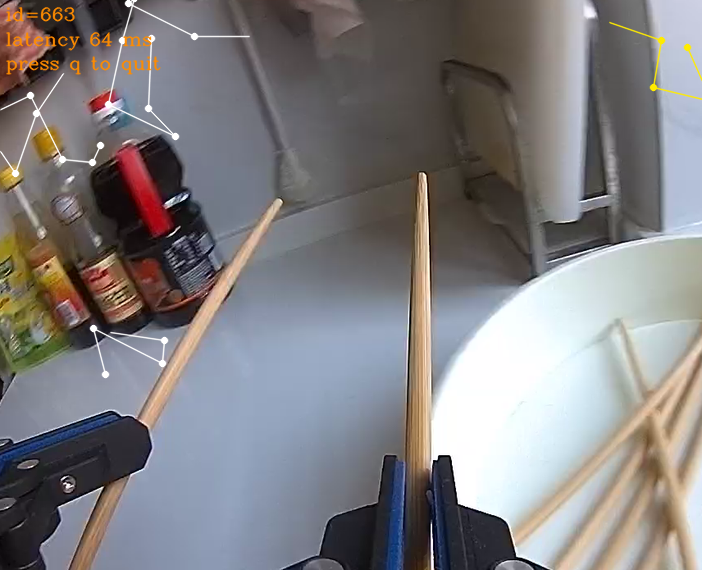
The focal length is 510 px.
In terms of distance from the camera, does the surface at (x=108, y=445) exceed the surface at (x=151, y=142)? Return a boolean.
False
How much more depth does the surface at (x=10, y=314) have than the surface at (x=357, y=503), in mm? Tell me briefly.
by 320 mm
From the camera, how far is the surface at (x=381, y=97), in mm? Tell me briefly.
535 mm.
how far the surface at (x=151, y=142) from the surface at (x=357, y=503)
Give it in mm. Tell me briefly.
Straight line: 396 mm.
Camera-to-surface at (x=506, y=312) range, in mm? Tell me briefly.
Depth: 247 mm.
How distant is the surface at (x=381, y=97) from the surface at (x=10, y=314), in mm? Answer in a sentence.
They're about 566 mm apart.
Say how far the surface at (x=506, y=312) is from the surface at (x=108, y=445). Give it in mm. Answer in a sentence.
It's about 192 mm.
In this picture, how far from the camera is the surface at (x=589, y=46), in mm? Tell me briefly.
About 266 mm from the camera.
